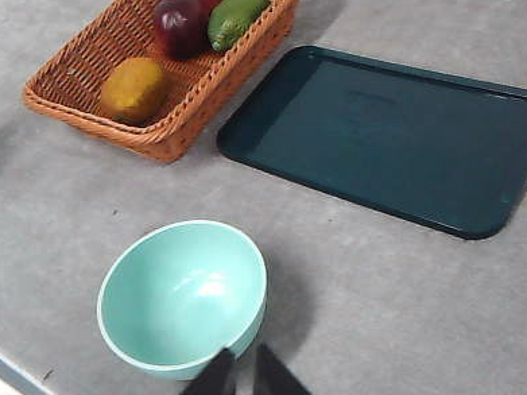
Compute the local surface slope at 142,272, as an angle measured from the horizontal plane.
About 75 degrees.
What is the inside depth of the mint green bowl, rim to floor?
About 5.6 cm.
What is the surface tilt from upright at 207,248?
About 17 degrees.
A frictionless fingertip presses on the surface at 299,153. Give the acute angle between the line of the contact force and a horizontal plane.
About 90 degrees.
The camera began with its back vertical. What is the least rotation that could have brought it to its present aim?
About 48 degrees.
